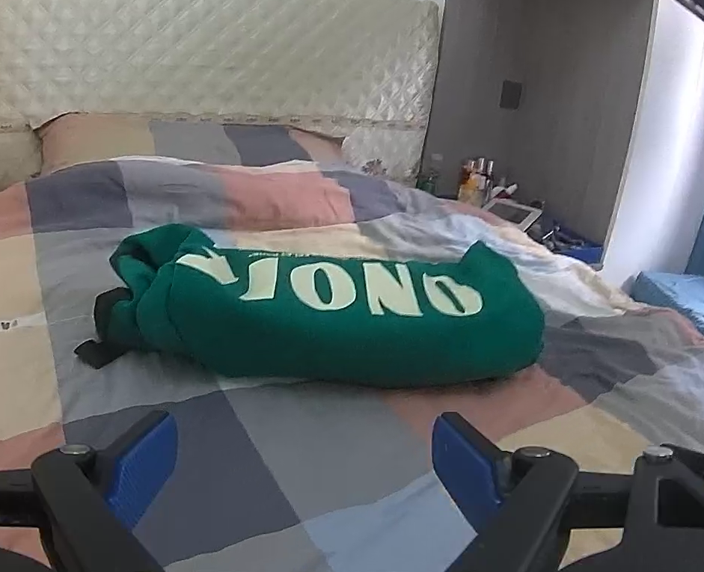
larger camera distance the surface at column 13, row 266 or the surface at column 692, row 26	The surface at column 692, row 26
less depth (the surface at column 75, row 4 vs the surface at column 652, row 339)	The surface at column 652, row 339
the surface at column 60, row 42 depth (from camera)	977 millimetres
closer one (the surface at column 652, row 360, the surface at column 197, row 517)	The surface at column 197, row 517
